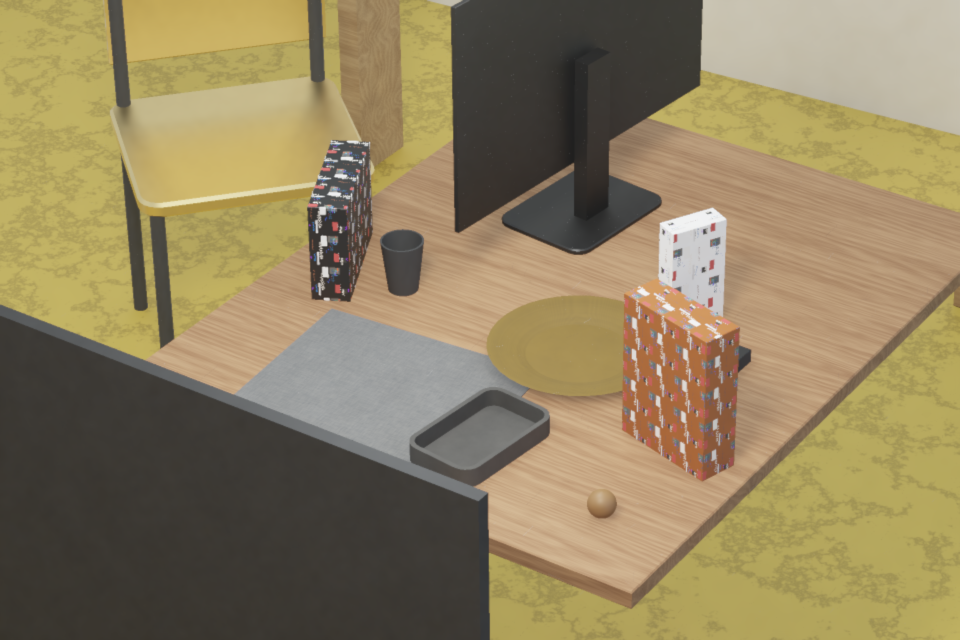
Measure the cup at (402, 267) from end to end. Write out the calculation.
True size: about 10.1 cm
Endpoints: (402, 229), (402, 296)
Apparent size = 296 - 229 = 67 px
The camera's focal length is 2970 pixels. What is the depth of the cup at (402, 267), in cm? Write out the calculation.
Distance = focal length * true size / apparent size = 2970 * 10.1 / 67 = 447.7 cm
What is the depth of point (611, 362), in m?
4.26
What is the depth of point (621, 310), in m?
4.35
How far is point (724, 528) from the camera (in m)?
5.28
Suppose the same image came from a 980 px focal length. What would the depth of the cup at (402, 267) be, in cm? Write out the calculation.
Distance = focal length * true size / apparent size = 980 * 10.1 / 67 = 147.7 cm
